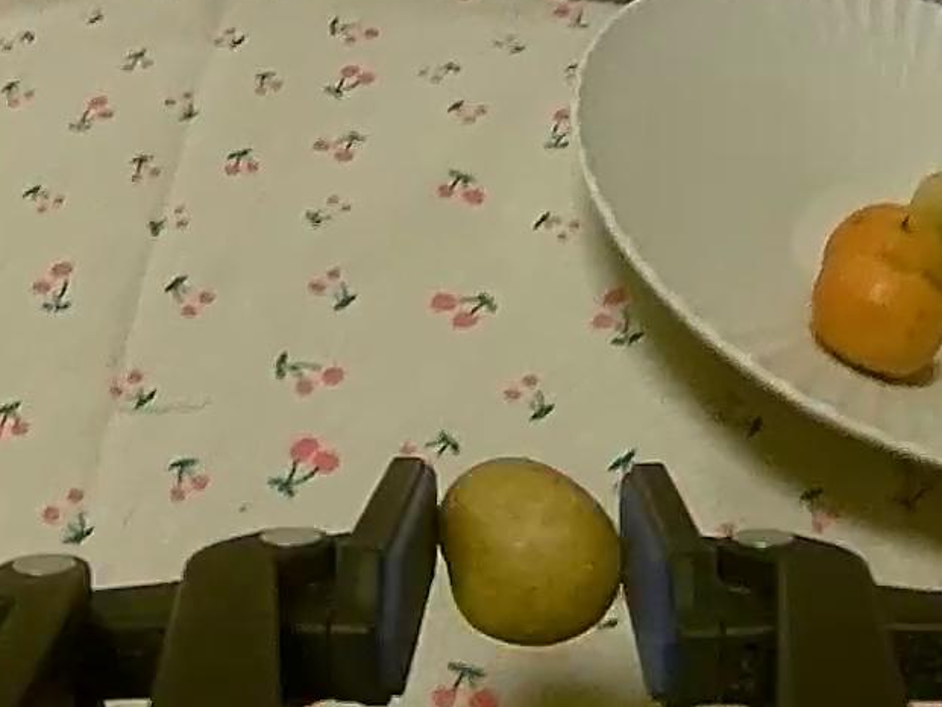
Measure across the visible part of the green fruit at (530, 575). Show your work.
Actual span: about 2.4 cm
Endpoints: (530, 461), (530, 645)
Span in pixels = 645 - 461 = 184 px
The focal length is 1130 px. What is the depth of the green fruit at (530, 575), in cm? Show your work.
Distance from the camera = focal length * actual span / span in pixels = 1130 * 2.4 / 184 = 14.7 cm
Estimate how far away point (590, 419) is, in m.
0.277
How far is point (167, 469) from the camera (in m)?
0.250
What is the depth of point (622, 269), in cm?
31.3
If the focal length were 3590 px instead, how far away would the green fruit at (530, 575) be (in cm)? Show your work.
Distance from the camera = focal length * actual span / span in pixels = 3590 * 2.4 / 184 = 46.8 cm
